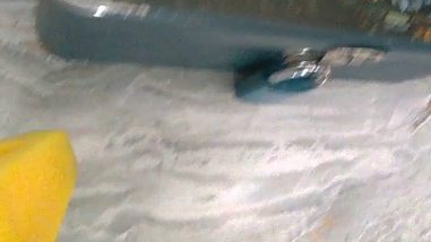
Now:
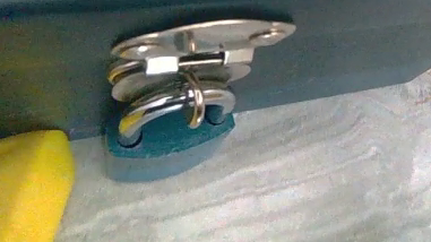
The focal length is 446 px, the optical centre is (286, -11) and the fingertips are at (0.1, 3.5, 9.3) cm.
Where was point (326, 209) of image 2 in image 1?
[343, 123]
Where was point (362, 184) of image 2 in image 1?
[364, 116]
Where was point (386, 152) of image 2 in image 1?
[380, 103]
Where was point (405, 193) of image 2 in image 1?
[385, 128]
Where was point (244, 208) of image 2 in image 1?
[303, 111]
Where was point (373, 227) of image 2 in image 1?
[365, 140]
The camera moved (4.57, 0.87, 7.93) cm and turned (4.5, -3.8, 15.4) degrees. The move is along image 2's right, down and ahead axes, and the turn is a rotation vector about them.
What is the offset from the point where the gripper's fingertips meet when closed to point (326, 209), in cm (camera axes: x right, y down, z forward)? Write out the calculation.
Match in image 1: (343, 123)
Lens distortion: small
Corrected for the turn = (343, 123) rotated by (-4.5, 3.8, -15.4) degrees = (415, 139)
Parallax in x = 415 - 326 = 89 px
Pixels from centre = 415 - 286 = 129 px
Depth = (focal length * move right - pixels from centre * move ahead) / parallax = (446 * 4.57 - 129 * 7.93) / 89 = (2038.22 - 1022.97) / 89 = 1015.25 / 89 = 11.4 cm
Right of the camera = (x - centre x) * depth / focal length = (326 - 286) * 11.4 / 446 = 1.0 cm
Down from the camera = (y - centre y) * depth / focal length = (209 - (-11)) * 11.4 / 446 = 5.6 cm
Offset = (right, down, depth) - fingertips = (1.0, 5.6, 11.4) - (0.1, 3.5, 9.3) = (0.9, 2.1, 2.1) cm
Between the fingers? no
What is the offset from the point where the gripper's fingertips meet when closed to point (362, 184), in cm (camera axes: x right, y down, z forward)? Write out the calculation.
Match in image 1: (364, 116)
Lens distortion: small
Corrected for the turn = (364, 116) rotated by (-4.5, 3.8, -15.4) degrees = (434, 126)
Parallax in x = 434 - 362 = 72 px
Pixels from centre = 434 - 286 = 148 px
Depth = (focal length * move right - pixels from centre * move ahead) / parallax = (446 * 4.57 - 148 * 7.93) / 72 = (2038.22 - 1173.64) / 72 = 864.58 / 72 = 12.0 cm
Right of the camera = (x - centre x) * depth / focal length = (362 - 286) * 12.0 / 446 = 2.0 cm
Down from the camera = (y - centre y) * depth / focal length = (184 - (-11)) * 12.0 / 446 = 5.2 cm
Offset = (right, down, depth) - fingertips = (2.0, 5.2, 12.0) - (0.1, 3.5, 9.3) = (1.9, 1.7, 2.7) cm
Between the fingers? no
